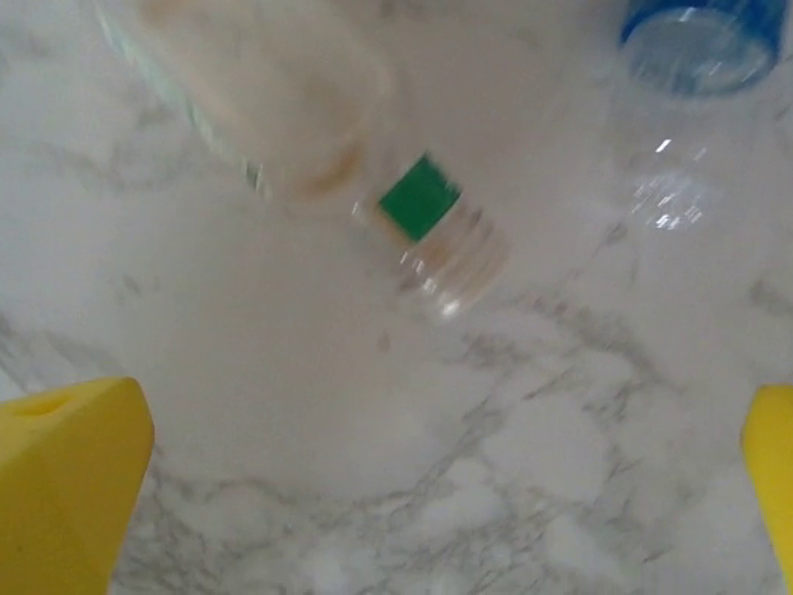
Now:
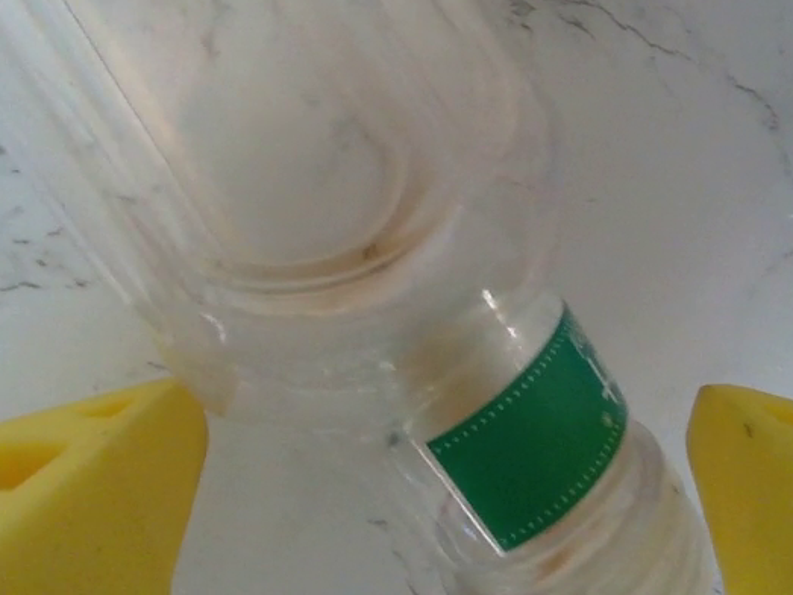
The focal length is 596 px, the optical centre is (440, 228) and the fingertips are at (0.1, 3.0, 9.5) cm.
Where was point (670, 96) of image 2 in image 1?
[475, 41]
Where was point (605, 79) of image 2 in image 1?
[437, 37]
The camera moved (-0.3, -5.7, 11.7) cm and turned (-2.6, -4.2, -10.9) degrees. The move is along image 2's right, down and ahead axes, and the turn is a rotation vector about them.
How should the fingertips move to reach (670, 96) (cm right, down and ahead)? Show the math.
In image 1: (475, 41)
Lens distortion: small
Without the rotation = (475, 41) rotated by (2.6, 4.2, 10.9) degrees = (558, 24)
Disparity in x = 558 - 670 = -112 px
Pixels from centre = 558 - 440 = 118 px
Depth = (focal length * move right - pixels from centre * move ahead) / disparity = (596 * (-0.3) - 118 * 11.7) / (-112) = (-178.8 - 1380.6) / (-112) = -1559.4 / (-112) = 13.9 cm
Right of the camera = (x - centre x) * depth / focal length = (670 - 440) * 13.9 / 596 = 5.4 cm
Down from the camera = (y - centre y) * depth / focal length = (96 - 228) * 13.9 / 596 = -3.1 cm
Offset = (right, down, depth) - fingertips = (5.4, -3.1, 13.9) - (0.1, 3.0, 9.5) = (5.3, -6.1, 4.4) cm
Between the fingers? no
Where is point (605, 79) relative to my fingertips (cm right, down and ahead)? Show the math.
In image 1: (437, 37)
Lens distortion: small
Without the rotation = (437, 37) rotated by (2.6, 4.2, 10.9) degrees = (520, 13)
Disparity in x = 520 - 605 = -85 px
Pixels from centre = 520 - 440 = 80 px
Depth = (focal length * move right - pixels from centre * move ahead) / disparity = (596 * (-0.3) - 80 * 11.7) / (-85) = (-178.8 - 936) / (-85) = -1114.8 / (-85) = 13.1 cm
Right of the camera = (x - centre x) * depth / focal length = (605 - 440) * 13.1 / 596 = 3.6 cm
Down from the camera = (y - centre y) * depth / focal length = (79 - 228) * 13.1 / 596 = -3.3 cm
Offset = (right, down, depth) - fingertips = (3.6, -3.3, 13.1) - (0.1, 3.0, 9.5) = (3.5, -6.3, 3.6) cm
Between the fingers? no
